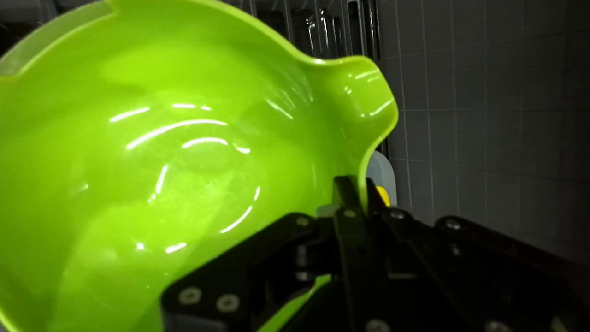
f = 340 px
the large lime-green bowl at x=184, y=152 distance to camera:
23 centimetres
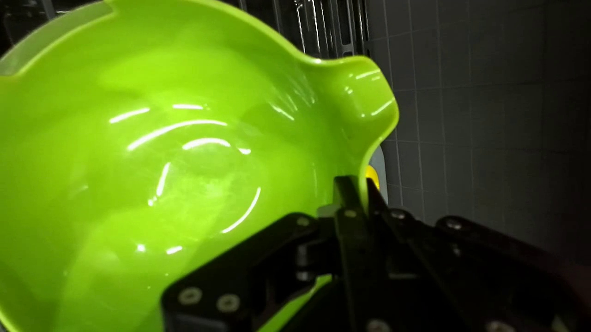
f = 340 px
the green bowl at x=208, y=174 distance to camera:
23 centimetres
